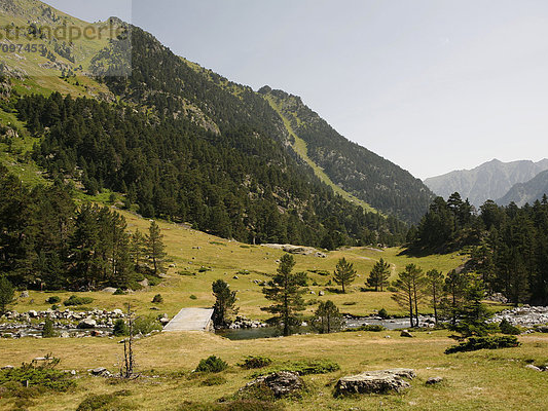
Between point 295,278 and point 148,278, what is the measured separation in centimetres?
4255

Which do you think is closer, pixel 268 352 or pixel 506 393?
pixel 506 393

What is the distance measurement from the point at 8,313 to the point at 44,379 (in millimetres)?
36162

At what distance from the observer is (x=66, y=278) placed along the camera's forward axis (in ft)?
217

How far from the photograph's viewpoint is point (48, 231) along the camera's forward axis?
67480 millimetres

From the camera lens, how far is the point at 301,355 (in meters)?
30.9

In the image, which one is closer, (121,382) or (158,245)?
(121,382)

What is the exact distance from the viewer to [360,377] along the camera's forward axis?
56.8ft

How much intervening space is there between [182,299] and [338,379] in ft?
175

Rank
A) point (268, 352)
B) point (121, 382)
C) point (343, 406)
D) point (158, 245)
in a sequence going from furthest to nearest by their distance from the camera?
1. point (158, 245)
2. point (268, 352)
3. point (121, 382)
4. point (343, 406)

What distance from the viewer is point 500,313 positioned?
207ft

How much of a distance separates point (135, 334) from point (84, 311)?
17.2 m

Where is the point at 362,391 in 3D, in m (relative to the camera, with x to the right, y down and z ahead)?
(4.93, 10.36, 16.33)

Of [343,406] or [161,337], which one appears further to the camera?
[161,337]

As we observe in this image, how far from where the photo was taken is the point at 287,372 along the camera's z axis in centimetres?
1877

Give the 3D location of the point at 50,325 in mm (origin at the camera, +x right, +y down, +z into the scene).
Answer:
(-30092, 16245, 41468)

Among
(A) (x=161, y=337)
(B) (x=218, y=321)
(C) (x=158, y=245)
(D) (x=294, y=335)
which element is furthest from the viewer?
(C) (x=158, y=245)

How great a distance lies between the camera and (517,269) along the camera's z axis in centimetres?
7628

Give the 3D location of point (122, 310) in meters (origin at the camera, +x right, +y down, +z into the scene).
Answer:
(-27.72, 19.46, 55.95)

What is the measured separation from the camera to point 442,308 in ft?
185

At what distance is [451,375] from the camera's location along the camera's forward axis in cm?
1892

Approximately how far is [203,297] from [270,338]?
95.3ft

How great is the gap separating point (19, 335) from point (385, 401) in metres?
47.6
